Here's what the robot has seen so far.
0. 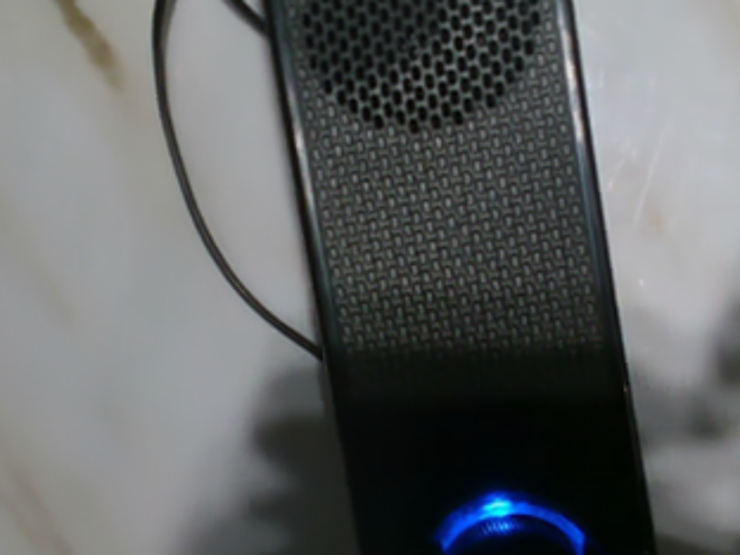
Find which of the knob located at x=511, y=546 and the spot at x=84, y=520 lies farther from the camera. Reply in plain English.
The spot at x=84, y=520 is the more distant one.
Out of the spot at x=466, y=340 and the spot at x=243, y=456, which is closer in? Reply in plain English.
That would be the spot at x=466, y=340.
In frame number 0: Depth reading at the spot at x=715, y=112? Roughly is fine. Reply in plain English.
Around 0.27 metres.
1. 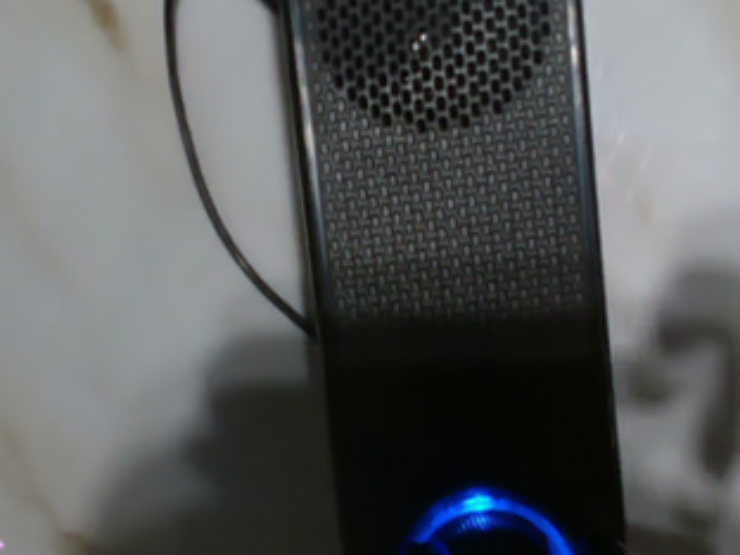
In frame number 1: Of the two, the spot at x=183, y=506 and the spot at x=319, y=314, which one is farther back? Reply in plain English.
The spot at x=183, y=506 lies farther out.
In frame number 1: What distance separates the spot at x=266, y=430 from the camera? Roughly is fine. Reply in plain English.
Looks like 0.28 metres.
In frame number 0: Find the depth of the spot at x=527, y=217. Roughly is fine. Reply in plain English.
Roughly 0.21 metres from the viewpoint.
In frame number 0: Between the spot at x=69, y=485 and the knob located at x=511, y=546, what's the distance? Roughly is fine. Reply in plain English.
The distance is about 0.13 metres.
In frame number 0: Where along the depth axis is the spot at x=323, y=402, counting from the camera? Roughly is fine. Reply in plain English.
The camera is 0.28 metres from the spot at x=323, y=402.
